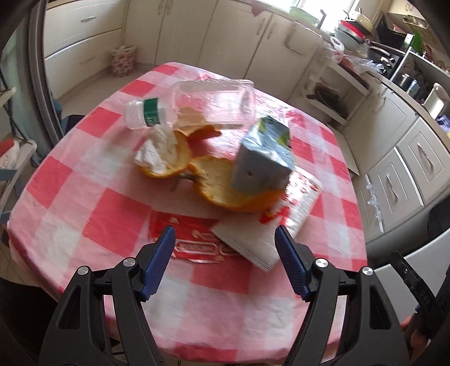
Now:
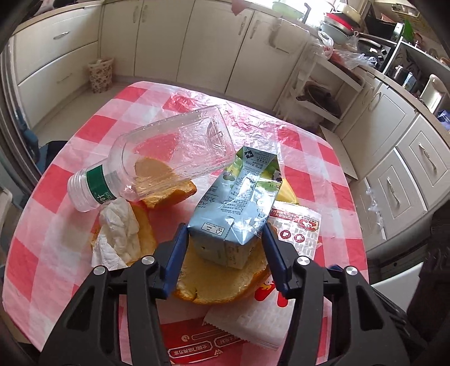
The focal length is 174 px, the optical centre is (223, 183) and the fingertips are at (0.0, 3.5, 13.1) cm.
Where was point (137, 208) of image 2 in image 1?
[176, 133]
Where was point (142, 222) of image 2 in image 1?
[180, 140]
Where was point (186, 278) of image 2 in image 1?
[208, 184]
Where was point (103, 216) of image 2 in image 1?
[153, 129]
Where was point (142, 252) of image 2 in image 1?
[178, 159]
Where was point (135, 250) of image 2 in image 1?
[172, 157]
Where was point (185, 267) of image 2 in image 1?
[210, 177]
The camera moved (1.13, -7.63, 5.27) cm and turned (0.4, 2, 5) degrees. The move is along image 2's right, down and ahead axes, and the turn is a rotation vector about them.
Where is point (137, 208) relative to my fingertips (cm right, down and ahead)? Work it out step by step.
In image 1: (176, 133)
Lens distortion: too large to triangulate
Depth by eye ≈ 14.0 cm
Right of the camera ≈ -7.7 cm
Down from the camera ≈ 2.3 cm
From the fingertips = (right, down, depth) - fingertips = (-7.7, 2.3, 14.0) - (0.0, 3.5, 13.1) = (-7.7, -1.2, 0.9) cm
Between the fingers? no
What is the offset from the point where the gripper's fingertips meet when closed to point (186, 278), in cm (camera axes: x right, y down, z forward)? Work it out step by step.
In image 1: (208, 184)
Lens distortion: too large to triangulate
Depth by eye ≈ 12.0 cm
Right of the camera ≈ -3.0 cm
Down from the camera ≈ 7.6 cm
From the fingertips = (right, down, depth) - fingertips = (-3.0, 7.6, 12.0) - (0.0, 3.5, 13.1) = (-3.0, 4.1, -1.1) cm
Between the fingers? no
